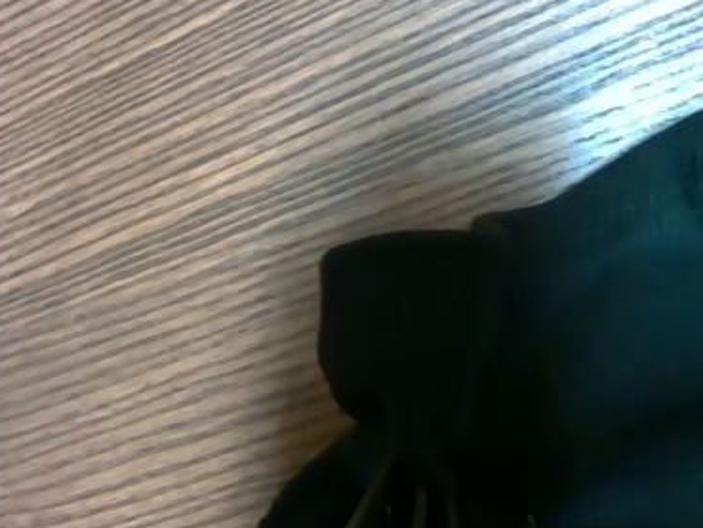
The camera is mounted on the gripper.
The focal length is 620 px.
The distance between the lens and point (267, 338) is 164 mm.
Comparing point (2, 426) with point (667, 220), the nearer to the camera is point (667, 220).
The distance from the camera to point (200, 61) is 160 mm.
